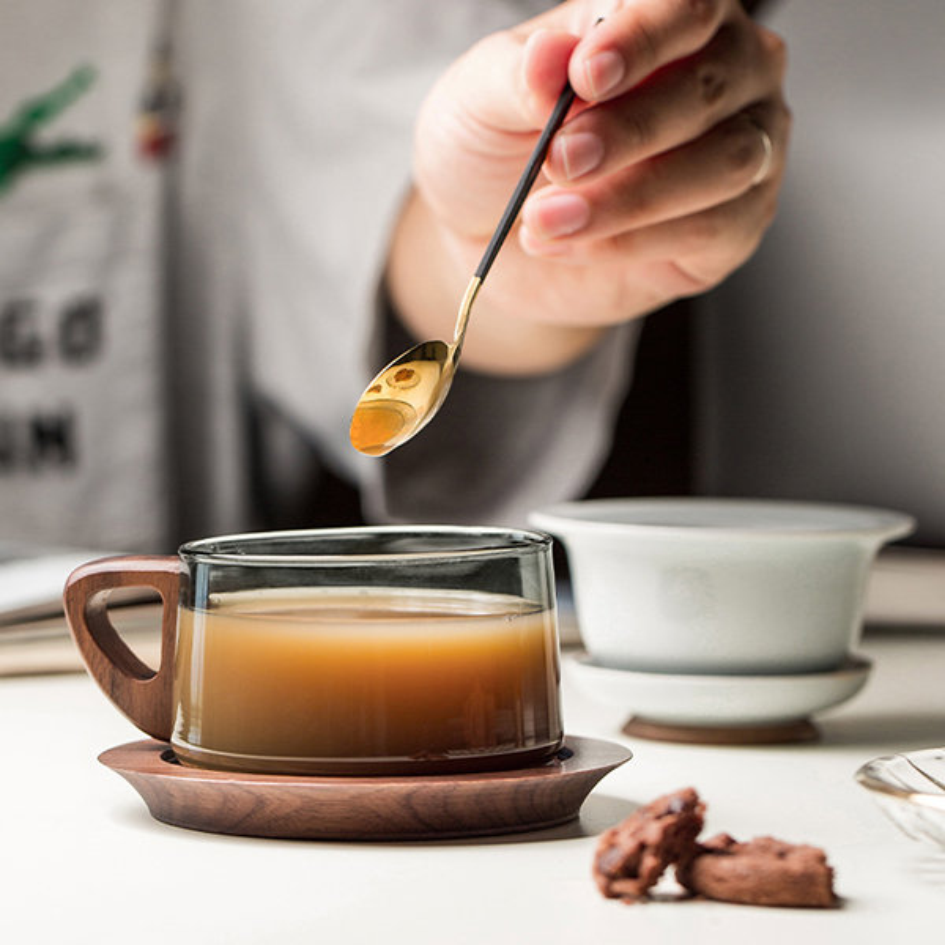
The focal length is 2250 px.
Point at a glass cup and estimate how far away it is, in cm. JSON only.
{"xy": [339, 649], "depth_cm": 49.6}
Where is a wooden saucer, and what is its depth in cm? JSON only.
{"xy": [364, 799], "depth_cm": 49.5}
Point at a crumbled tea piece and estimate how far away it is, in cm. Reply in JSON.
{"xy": [648, 844], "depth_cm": 46.8}
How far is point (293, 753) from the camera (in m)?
0.498
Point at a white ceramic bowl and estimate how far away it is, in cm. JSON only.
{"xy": [720, 580], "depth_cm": 62.1}
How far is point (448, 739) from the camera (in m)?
0.499
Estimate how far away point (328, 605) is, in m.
0.501
